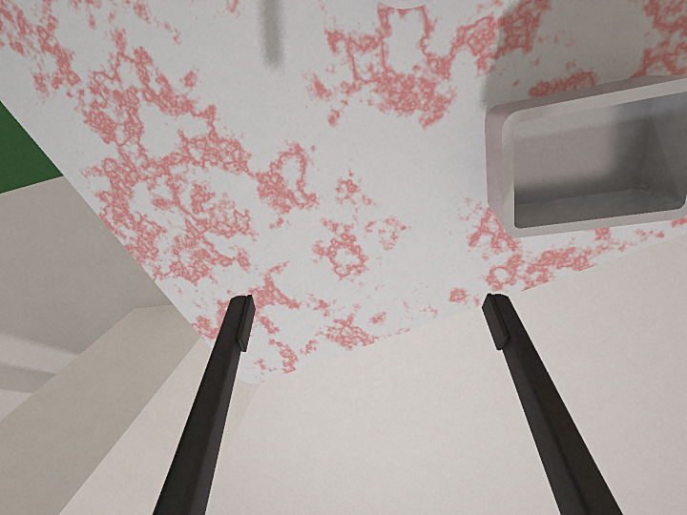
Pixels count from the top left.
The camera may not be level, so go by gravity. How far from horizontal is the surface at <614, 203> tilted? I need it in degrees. 90
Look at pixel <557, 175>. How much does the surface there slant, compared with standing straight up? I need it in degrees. 90
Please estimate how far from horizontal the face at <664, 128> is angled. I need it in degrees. 90
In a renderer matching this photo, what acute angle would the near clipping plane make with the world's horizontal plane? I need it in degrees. 28
